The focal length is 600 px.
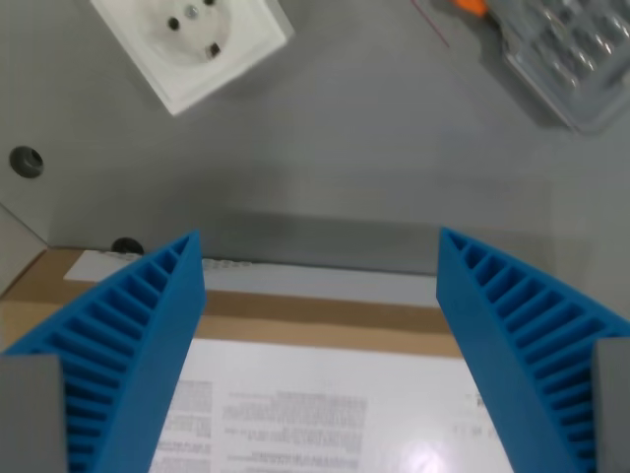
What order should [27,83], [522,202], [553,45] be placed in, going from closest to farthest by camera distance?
[553,45]
[27,83]
[522,202]

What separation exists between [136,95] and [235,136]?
0.173ft

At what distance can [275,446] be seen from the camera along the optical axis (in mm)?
318

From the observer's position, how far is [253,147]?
1.028ft

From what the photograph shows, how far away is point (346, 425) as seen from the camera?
0.312 meters

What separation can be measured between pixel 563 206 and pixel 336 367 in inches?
5.93

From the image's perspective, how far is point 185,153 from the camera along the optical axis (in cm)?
31.5

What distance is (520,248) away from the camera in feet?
1.101

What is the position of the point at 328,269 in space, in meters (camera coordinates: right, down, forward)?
(0.007, 0.011, 0.339)

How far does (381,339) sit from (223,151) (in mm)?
127

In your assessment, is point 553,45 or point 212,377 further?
point 212,377

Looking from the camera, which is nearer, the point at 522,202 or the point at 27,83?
the point at 27,83

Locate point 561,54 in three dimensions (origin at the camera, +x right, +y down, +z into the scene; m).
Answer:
(0.113, -0.090, 0.278)

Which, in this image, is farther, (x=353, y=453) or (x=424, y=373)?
(x=353, y=453)

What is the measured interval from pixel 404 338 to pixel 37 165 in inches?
8.30

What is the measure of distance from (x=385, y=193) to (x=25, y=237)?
201 millimetres

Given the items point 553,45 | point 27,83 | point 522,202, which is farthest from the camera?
point 522,202

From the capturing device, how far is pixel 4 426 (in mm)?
88

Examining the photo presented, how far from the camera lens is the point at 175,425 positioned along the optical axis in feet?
1.027

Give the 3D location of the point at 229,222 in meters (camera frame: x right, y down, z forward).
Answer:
(-0.048, -0.015, 0.331)

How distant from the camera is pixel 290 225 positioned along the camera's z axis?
331 mm

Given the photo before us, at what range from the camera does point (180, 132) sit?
0.310 meters
